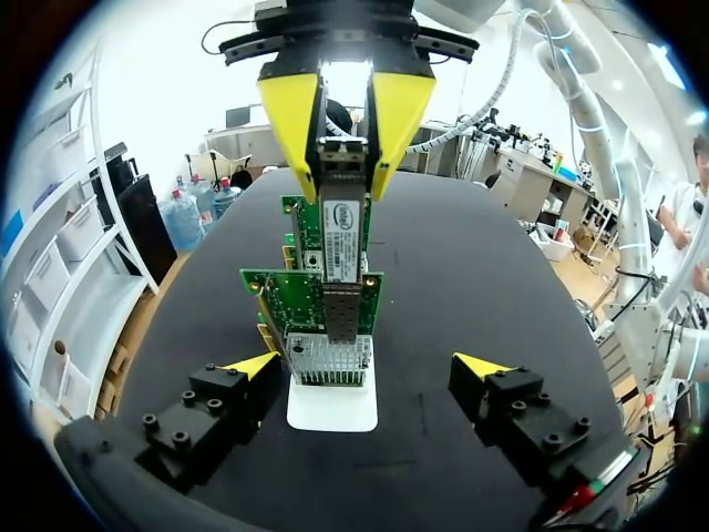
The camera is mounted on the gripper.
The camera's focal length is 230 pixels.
(1) Looking at this photo, would you say the network card near column 278, row 290 is nearer to the camera than the optical module near column 341, row 227? Yes or no?
Solution: No.
(2) Checking: how far is the spot at pixel column 316, row 316 from my camera right now, in centimeters? Answer in a sentence.
Solution: From the lens, the spot at pixel column 316, row 316 is about 11.8 centimetres away.
(3) Estimate the distance from the camera to the spot at pixel column 545, row 296. Report lengths in centimeters. Answer in a sentence.
Solution: In this image, the depth of the spot at pixel column 545, row 296 is roughly 31.0 centimetres.
(4) nearer the camera? the spot at pixel column 334, row 446 or the spot at pixel column 178, row 297
Answer in a sentence.
Solution: Measured from the camera, the closer of the spot at pixel column 334, row 446 and the spot at pixel column 178, row 297 is the spot at pixel column 334, row 446.
(5) The spot at pixel column 414, row 233 to the optical module near column 341, row 227, how far, in centimeters? Answer in a sentence.
Solution: The actual distance between the spot at pixel column 414, row 233 and the optical module near column 341, row 227 is close to 34.9 centimetres.
